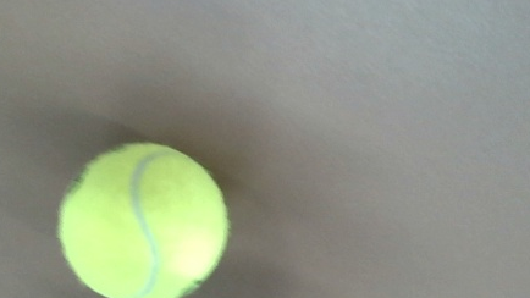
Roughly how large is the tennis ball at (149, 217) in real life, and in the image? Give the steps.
True size ≈ 6.4 cm
Edges: (95, 290), (192, 160)
Apparent size = √((192 - 95)² + (290 - 160)²) = 162 px
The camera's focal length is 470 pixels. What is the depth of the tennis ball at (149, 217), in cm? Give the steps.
Depth = focal length · true size / apparent size = 470 · 6.4 / 162 = 18.6 cm
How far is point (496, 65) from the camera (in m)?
0.194
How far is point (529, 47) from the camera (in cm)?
19.0
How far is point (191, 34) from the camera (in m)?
0.204
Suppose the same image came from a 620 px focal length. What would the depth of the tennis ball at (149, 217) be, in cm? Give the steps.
Depth = focal length · true size / apparent size = 620 · 6.4 / 162 = 24.5 cm
